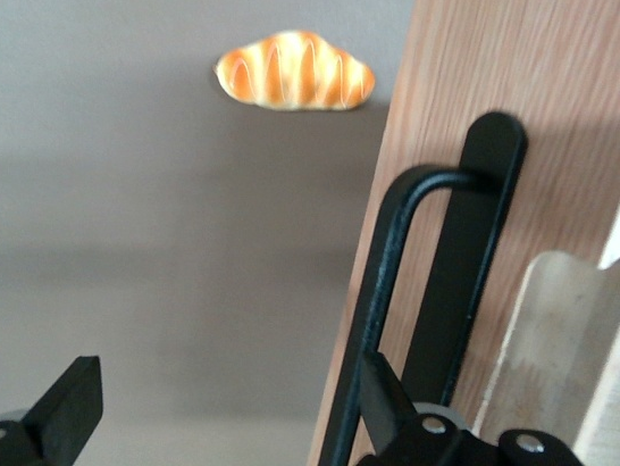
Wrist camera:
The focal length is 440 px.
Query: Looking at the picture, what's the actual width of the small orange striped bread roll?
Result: 6.3cm.
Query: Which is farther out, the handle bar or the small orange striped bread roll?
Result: The small orange striped bread roll.
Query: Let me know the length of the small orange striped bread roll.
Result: 13.1cm.
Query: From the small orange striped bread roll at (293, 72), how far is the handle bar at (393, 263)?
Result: 23.8cm.
